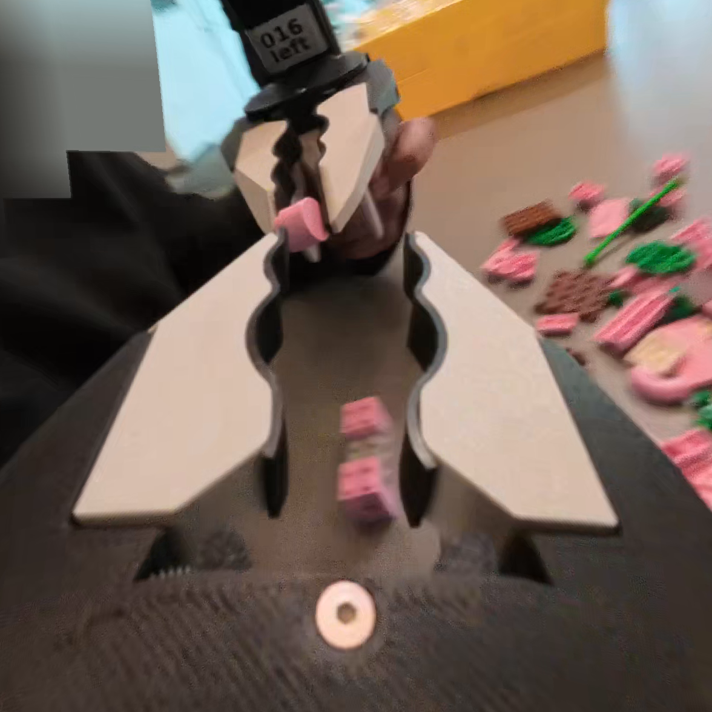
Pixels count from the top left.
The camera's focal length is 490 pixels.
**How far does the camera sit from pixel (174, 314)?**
I'd say 98 millimetres.

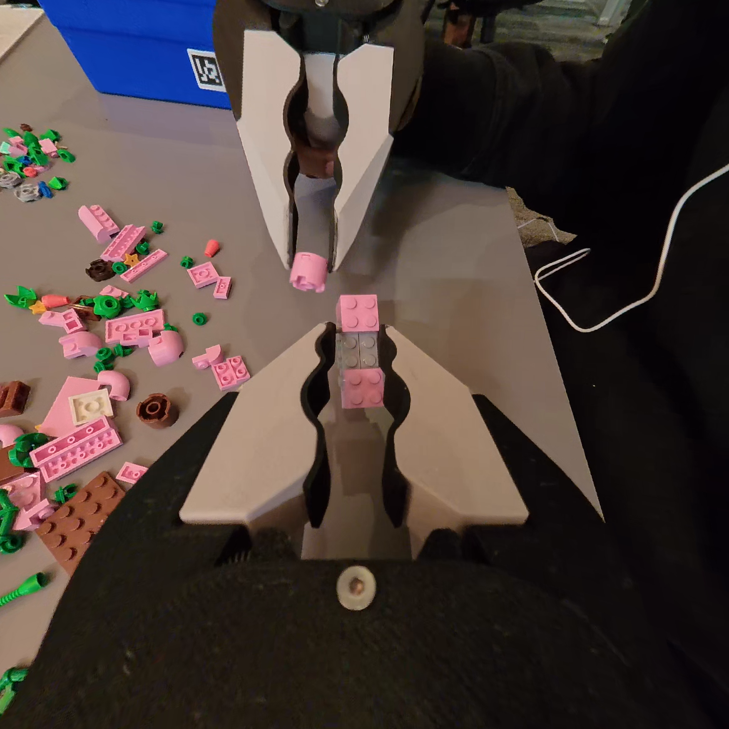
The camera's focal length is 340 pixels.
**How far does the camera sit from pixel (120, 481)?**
I'd say 159 millimetres.

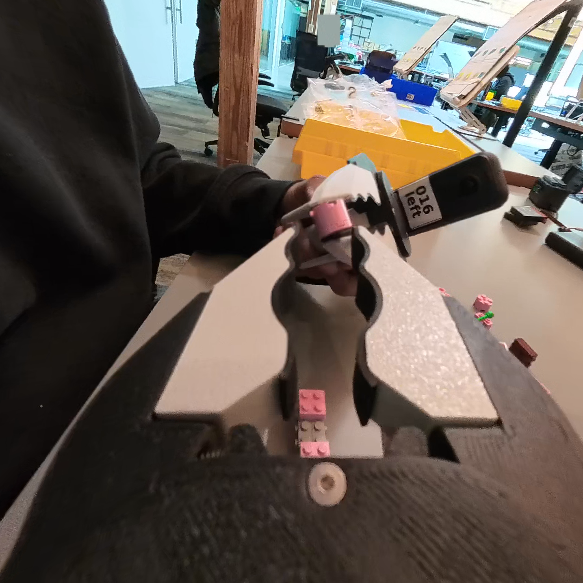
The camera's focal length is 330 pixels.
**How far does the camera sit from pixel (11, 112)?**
I'd say 189 millimetres.

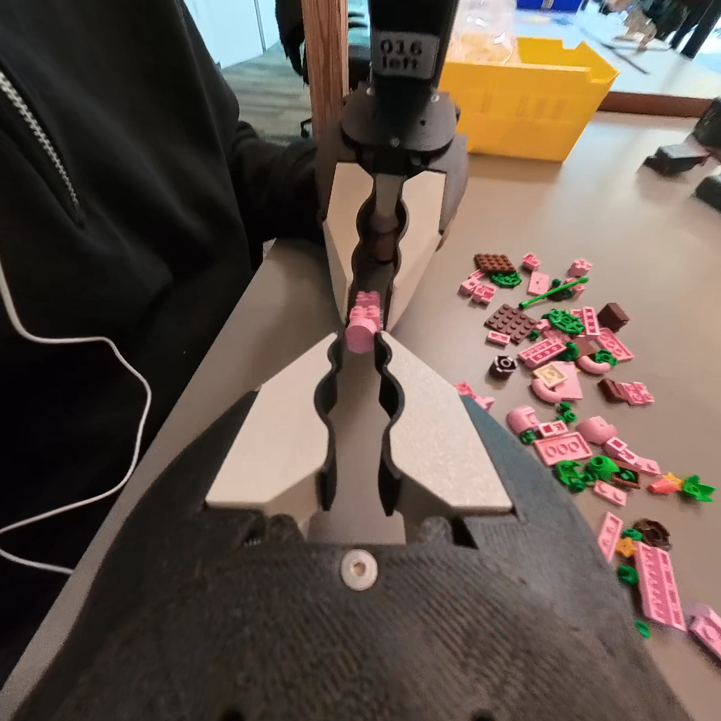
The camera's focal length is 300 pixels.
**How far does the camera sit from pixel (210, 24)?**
I'd say 3072 millimetres.

